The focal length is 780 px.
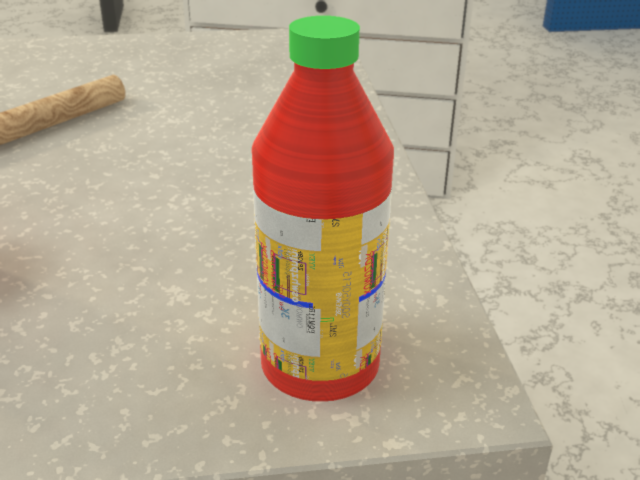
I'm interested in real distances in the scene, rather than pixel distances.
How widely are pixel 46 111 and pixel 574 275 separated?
1316mm

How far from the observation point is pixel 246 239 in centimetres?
53.2

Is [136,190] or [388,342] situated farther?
[136,190]

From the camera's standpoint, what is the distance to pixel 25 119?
644mm

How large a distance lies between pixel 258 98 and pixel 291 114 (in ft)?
1.338

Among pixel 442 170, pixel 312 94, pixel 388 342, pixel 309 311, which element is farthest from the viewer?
pixel 442 170

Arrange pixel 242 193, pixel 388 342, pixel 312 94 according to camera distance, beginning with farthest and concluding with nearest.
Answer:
pixel 242 193
pixel 388 342
pixel 312 94

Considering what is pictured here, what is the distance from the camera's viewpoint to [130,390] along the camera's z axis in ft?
1.346

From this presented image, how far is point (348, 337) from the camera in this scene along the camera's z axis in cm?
38.4

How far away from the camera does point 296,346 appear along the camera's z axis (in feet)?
1.269

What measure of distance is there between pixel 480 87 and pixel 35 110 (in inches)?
83.07

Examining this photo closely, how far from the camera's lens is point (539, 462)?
390mm

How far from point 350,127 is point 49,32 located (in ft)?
9.703

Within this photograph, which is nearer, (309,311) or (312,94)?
(312,94)

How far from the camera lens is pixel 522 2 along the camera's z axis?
3377mm

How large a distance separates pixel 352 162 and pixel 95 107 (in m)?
0.426

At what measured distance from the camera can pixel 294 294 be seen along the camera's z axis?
36.9 centimetres

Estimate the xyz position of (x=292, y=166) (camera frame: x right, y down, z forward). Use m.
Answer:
(-0.012, -0.032, 0.335)

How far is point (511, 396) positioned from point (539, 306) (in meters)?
1.247

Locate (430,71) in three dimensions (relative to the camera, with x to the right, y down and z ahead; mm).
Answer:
(252, -385, 1778)

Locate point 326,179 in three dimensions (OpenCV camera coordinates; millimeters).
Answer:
(3, -26, 333)

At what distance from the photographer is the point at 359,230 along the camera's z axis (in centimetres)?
35.2
